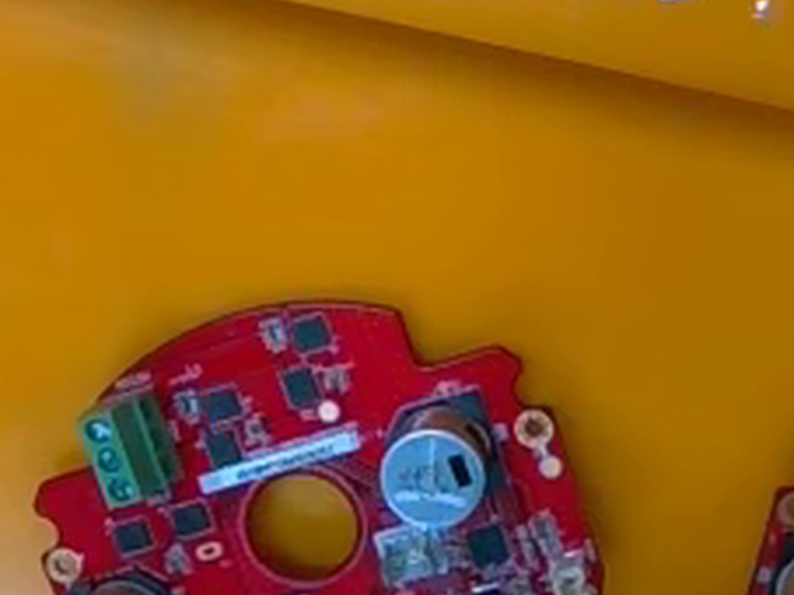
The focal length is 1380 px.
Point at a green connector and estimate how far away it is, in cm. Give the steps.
Location: (127, 446)
Edge pixels: (113, 399), (145, 495)
Size in pixels = sqrt((145 - 113)^2 + (495 - 399)^2) = 101 px
Physical size: about 1.6 cm
Depth = focal length * physical size / size in pixels = 1380 * 1.6 / 101 = 21.9 cm
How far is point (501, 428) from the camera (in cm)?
22.4
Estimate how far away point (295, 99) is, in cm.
21.3
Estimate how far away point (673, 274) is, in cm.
22.1
